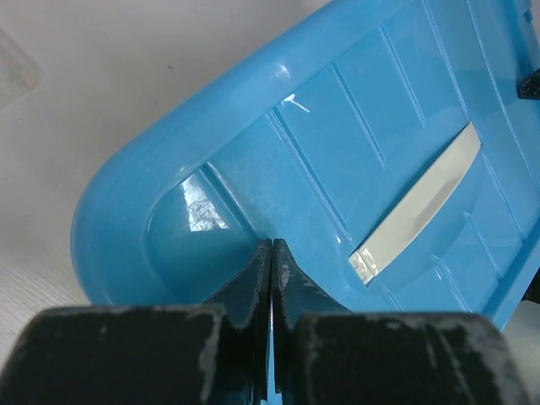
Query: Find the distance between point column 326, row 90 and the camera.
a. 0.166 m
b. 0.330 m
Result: a
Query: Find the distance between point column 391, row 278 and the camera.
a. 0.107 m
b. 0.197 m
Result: b
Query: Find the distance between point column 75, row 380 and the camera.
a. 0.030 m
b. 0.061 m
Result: a
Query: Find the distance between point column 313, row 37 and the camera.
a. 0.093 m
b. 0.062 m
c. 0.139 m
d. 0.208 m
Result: c
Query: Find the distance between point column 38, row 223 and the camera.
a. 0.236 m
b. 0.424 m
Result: a
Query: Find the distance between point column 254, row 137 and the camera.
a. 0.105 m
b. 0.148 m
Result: b
